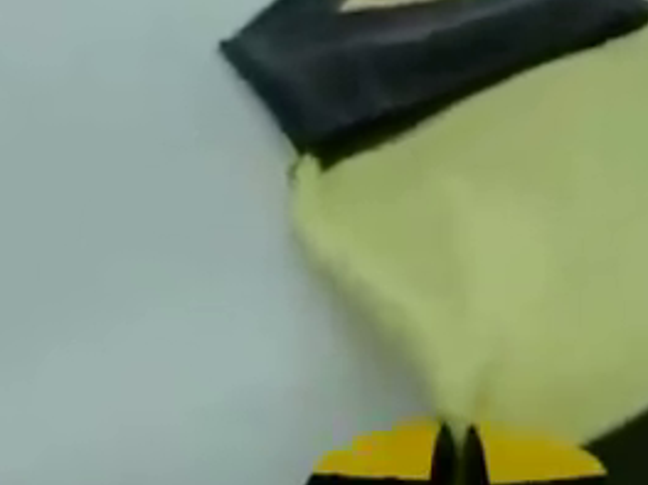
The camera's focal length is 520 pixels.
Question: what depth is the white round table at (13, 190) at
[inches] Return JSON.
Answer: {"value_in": 13.8}

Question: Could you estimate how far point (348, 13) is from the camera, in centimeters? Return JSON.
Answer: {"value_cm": 37.3}

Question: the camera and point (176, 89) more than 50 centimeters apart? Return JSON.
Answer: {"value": false}

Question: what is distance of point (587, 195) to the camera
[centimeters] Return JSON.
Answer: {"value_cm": 24.2}

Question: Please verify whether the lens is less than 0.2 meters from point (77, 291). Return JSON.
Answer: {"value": false}

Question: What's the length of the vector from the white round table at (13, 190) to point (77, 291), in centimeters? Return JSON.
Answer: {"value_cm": 12.2}

